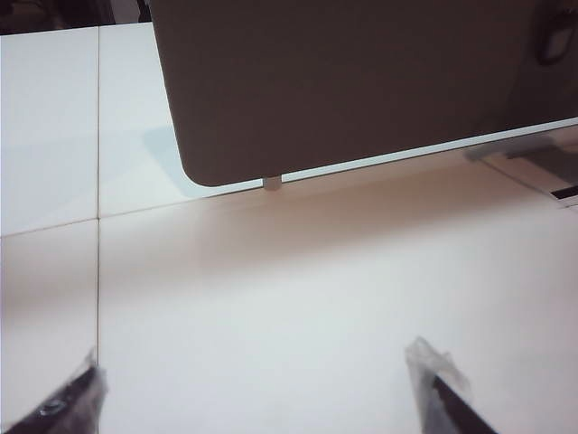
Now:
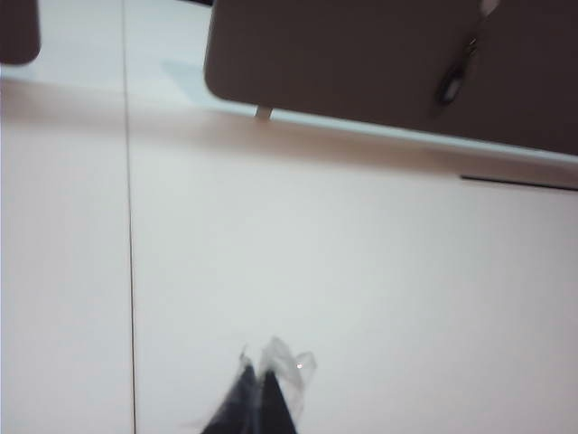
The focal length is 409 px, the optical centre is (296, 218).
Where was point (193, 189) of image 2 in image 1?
[188, 375]
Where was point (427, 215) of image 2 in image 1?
[527, 295]
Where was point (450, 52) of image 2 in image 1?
[507, 28]
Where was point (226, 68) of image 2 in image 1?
[205, 153]
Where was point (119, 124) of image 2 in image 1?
[90, 278]
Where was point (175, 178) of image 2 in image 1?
[163, 361]
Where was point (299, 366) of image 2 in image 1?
out of view
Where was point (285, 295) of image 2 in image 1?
out of view
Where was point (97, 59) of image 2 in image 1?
[64, 166]
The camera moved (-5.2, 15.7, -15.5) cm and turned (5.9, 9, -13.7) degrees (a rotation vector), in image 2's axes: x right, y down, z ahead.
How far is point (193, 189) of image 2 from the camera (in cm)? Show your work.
Match in image 1: (188, 375)
Lens distortion: small
With the camera's turn undone = (188, 375) rotated by (-5.9, -9, 13.7) degrees = (65, 395)
Parallax in y = 395 - 189 = 206 px
Pixels from centre = 395 - 218 = 177 px
Depth = (focal length · move down - pixels from centre · move ahead) / parallax = (409 · 15.7 - 177 · (-15.5)) / 206 = (6421.3 - (-2743.5)) / 206 = 9164.8 / 206 = 44.5 cm
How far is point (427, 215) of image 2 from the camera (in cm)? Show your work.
Match in image 1: (527, 295)
Lens distortion: small
With the camera's turn undone = (527, 295) rotated by (-5.9, -9, 13.7) degrees = (427, 376)
Parallax in y = 376 - 215 = 161 px
Pixels from centre = 376 - 218 = 158 px
Depth = (focal length · move down - pixels from centre · move ahead) / parallax = (409 · 15.7 - 158 · (-15.5)) / 161 = (6421.3 - (-2449)) / 161 = 8870.3 / 161 = 55.1 cm
